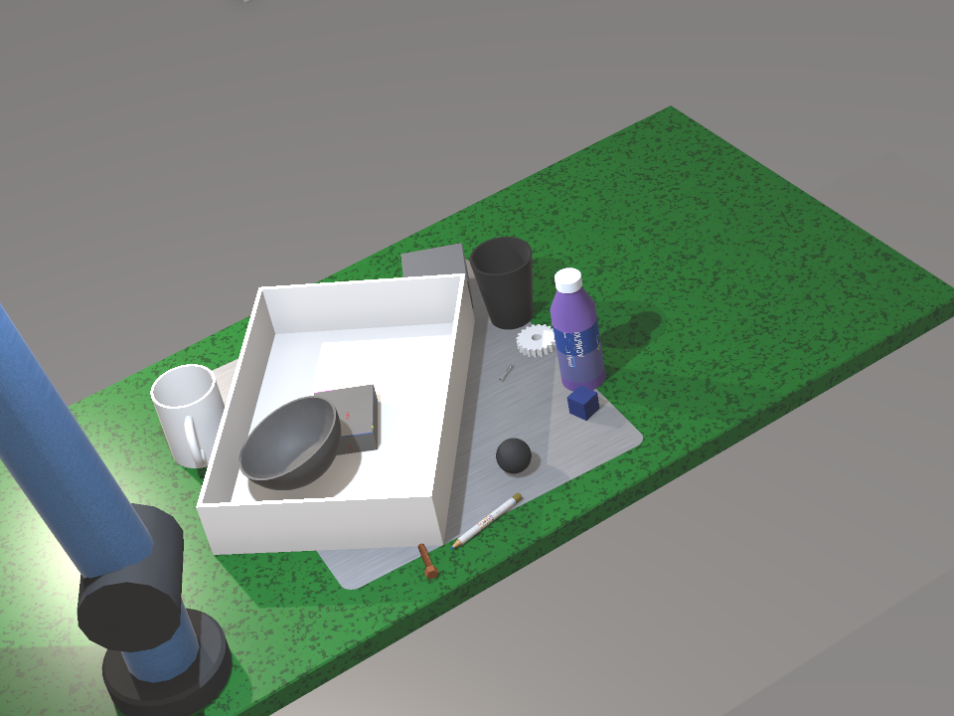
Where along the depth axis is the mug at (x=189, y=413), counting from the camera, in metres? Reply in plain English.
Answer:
2.08 metres.
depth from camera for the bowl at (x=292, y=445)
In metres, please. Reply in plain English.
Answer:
Close to 2.09 metres.
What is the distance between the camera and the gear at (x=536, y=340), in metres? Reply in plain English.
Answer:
2.19 metres or so.
